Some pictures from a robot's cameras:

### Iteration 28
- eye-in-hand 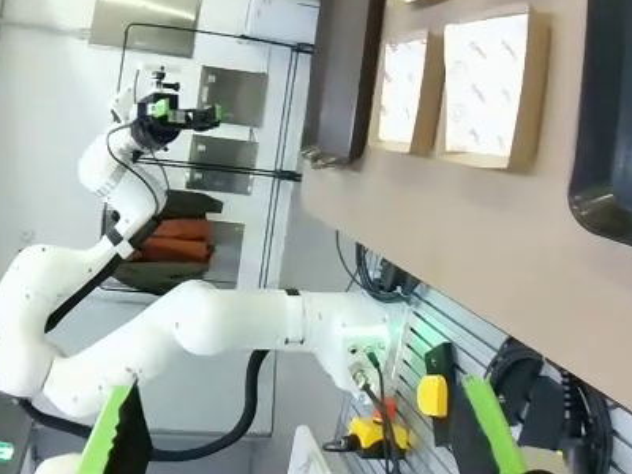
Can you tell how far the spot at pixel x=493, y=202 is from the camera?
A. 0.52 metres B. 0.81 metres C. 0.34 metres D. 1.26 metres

A. 0.52 metres

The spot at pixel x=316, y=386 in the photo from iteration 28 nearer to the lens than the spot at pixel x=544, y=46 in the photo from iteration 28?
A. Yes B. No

B. No


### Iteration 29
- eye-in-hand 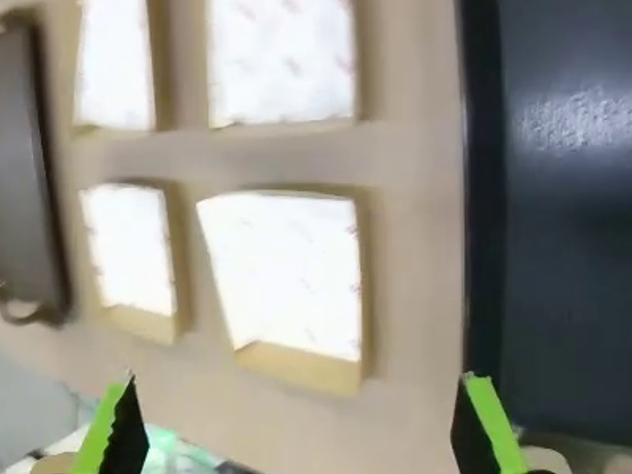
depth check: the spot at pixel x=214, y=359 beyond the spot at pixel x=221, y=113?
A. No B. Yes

B. Yes

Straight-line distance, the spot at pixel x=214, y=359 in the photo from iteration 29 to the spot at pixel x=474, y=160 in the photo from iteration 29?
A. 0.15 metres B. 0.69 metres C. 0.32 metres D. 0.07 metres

C. 0.32 metres

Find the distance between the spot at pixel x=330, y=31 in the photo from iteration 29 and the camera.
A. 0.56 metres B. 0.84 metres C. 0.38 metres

C. 0.38 metres


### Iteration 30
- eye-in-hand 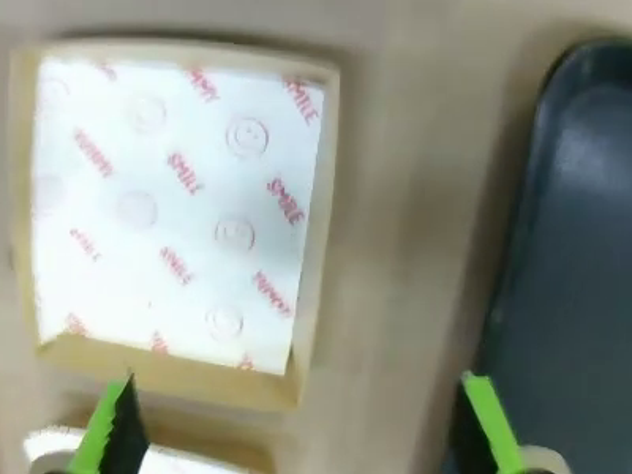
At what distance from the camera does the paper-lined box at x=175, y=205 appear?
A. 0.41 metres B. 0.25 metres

B. 0.25 metres


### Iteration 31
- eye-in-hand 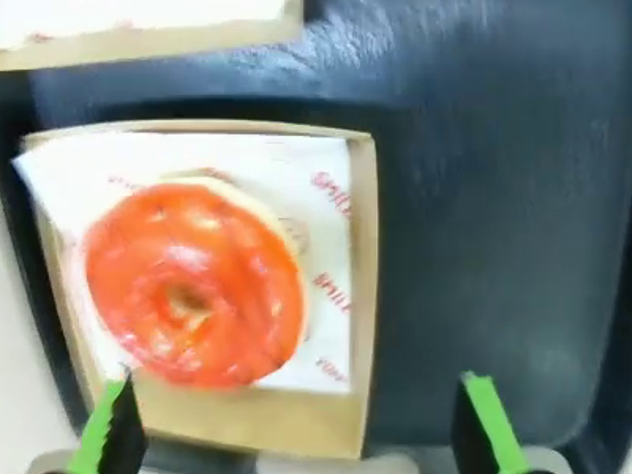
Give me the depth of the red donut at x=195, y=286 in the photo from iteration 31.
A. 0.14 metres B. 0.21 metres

B. 0.21 metres

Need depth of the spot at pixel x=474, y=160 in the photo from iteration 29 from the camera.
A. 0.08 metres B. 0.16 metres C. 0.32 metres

C. 0.32 metres

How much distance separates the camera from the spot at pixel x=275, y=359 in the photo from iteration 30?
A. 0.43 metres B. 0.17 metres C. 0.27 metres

C. 0.27 metres

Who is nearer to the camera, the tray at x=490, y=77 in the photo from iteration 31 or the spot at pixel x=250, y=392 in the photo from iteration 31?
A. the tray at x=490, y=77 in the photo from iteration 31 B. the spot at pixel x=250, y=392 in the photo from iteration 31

A. the tray at x=490, y=77 in the photo from iteration 31

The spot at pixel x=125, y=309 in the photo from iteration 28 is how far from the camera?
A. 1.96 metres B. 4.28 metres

B. 4.28 metres

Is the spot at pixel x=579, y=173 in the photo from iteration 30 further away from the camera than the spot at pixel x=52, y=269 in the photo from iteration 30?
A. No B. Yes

A. No

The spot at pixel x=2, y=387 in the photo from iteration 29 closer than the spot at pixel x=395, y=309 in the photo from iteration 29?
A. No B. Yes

A. No

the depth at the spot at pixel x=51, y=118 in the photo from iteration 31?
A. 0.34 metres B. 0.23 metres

B. 0.23 metres

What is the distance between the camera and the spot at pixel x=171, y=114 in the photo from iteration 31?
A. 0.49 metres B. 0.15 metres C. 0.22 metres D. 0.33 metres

C. 0.22 metres

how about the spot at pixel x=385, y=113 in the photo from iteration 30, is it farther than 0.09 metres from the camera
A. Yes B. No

A. Yes

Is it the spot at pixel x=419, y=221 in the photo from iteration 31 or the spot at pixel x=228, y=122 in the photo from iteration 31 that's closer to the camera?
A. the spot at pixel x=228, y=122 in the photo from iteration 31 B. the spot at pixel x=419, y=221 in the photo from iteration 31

A. the spot at pixel x=228, y=122 in the photo from iteration 31

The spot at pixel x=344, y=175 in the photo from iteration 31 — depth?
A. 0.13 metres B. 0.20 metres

B. 0.20 metres

